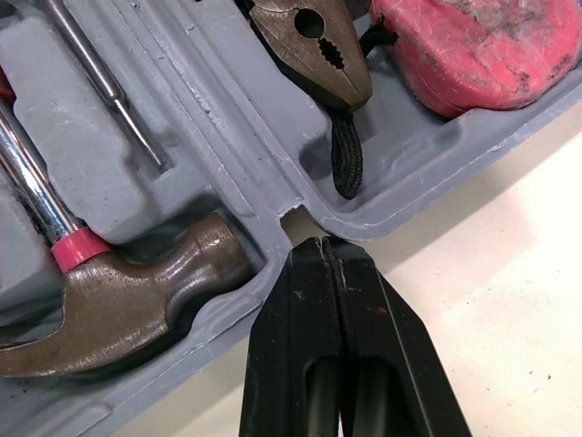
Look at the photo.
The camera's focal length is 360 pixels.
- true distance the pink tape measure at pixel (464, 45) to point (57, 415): 143 mm.
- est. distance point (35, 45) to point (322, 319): 109 mm.
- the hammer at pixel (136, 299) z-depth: 91 mm.
